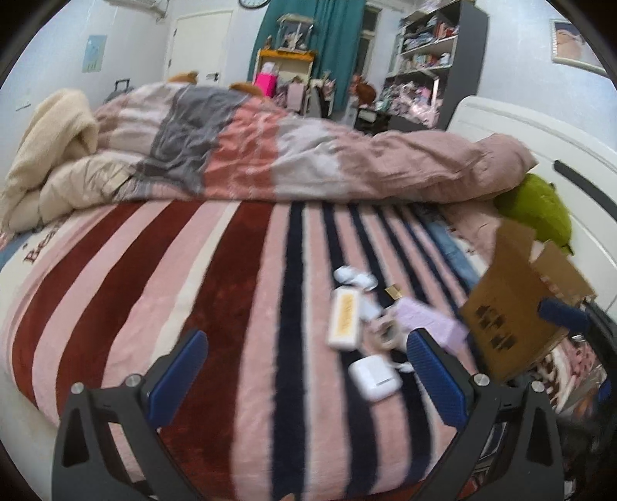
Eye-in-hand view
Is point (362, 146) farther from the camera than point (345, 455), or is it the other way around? Point (362, 146).
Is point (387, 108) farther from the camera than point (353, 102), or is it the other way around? Point (353, 102).
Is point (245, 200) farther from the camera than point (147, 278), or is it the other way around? Point (245, 200).
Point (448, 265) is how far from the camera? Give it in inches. 17.7 inches.
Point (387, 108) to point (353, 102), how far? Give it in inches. 44.4 inches.
